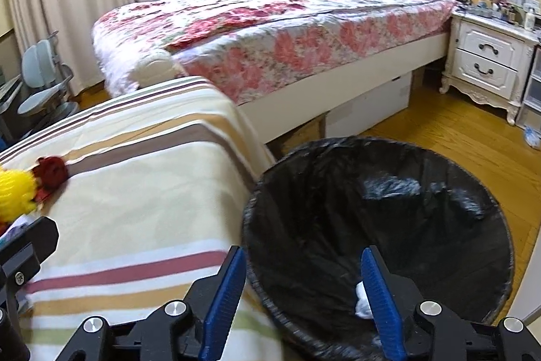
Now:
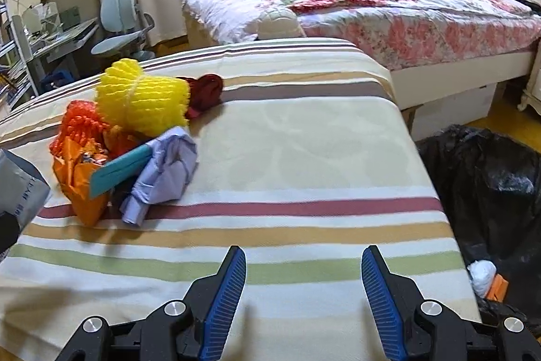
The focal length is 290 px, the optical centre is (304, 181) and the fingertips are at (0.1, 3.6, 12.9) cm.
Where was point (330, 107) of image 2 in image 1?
[144, 166]
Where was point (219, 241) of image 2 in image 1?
[50, 311]
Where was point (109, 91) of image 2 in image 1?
out of view
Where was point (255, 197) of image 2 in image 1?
[70, 271]
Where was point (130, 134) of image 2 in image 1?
[1, 224]
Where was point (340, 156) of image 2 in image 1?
[139, 219]
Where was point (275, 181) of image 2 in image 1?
[85, 254]
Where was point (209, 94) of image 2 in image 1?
[51, 175]
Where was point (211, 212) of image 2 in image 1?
[45, 287]
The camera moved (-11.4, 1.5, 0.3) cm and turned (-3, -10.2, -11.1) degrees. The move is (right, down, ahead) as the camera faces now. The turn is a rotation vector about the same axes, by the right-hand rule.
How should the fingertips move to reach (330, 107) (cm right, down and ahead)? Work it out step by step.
Match in image 1: (144, 166)
Lens distortion: too large to triangulate
Depth: about 24.6 cm
Right of the camera = (x - centre x) * depth / focal length = (330 - 304) * 24.6 / 290 = 2.2 cm
Down from the camera = (y - centre y) * depth / focal length = (107 - 181) * 24.6 / 290 = -6.3 cm
Offset = (right, down, depth) - fingertips = (2.2, -6.3, 24.6) - (0.1, 3.6, 12.9) = (2.1, -9.9, 11.7) cm
Is that point where the fingertips would close? no
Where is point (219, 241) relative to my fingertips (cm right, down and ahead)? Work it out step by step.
Match in image 1: (50, 311)
Lens distortion: too large to triangulate
Depth: about 15.2 cm
Right of the camera: about -4.6 cm
Down from the camera: about 3.3 cm
Offset = (right, down, depth) - fingertips = (-4.6, 3.3, 15.2) - (0.1, 3.6, 12.9) = (-4.7, -0.3, 2.3) cm
Is that point where the fingertips would close? no
